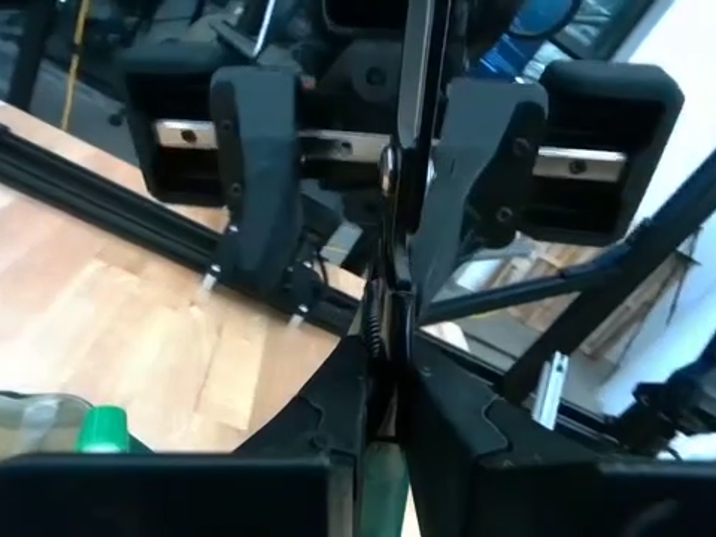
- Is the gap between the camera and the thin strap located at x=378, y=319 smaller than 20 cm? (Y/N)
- Y
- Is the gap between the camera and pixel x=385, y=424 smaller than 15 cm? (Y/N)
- Y
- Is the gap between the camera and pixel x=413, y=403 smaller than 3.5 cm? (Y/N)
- N
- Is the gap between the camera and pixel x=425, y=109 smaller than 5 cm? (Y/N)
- N
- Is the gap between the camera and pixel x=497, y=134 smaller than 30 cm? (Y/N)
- Y
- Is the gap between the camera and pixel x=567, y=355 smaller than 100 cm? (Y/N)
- Y
